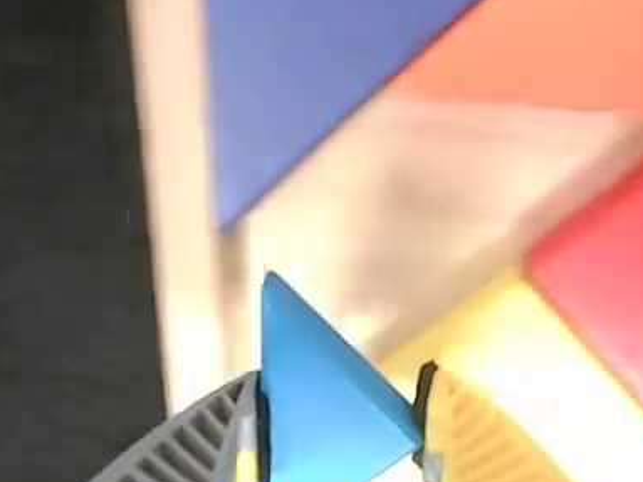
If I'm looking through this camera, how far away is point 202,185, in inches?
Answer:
5.1 in
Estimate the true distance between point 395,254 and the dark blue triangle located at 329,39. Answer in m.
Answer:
0.037 m
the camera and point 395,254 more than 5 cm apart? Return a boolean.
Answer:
true
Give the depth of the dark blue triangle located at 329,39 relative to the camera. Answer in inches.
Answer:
4.7 in
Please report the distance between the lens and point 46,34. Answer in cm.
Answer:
12.9 cm
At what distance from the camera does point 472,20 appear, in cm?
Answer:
11.2 cm
